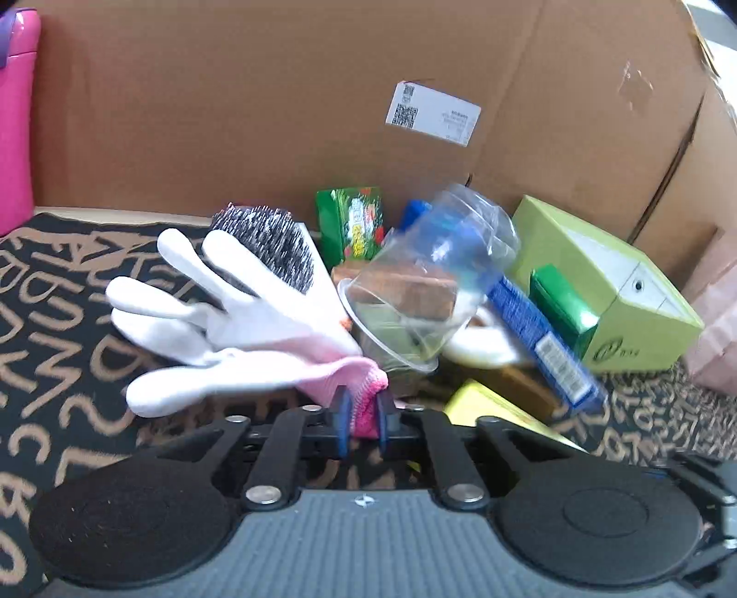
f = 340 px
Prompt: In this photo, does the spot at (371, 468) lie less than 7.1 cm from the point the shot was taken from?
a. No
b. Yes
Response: a.

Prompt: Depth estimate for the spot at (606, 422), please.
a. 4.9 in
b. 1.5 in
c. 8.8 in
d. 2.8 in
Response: c.

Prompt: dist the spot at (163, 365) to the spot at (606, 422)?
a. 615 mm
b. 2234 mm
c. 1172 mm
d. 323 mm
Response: d.

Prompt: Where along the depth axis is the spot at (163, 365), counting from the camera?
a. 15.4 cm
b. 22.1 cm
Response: a.

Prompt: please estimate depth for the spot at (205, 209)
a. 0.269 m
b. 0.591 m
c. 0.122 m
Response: a.

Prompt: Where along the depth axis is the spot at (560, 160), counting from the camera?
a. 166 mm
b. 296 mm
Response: b.

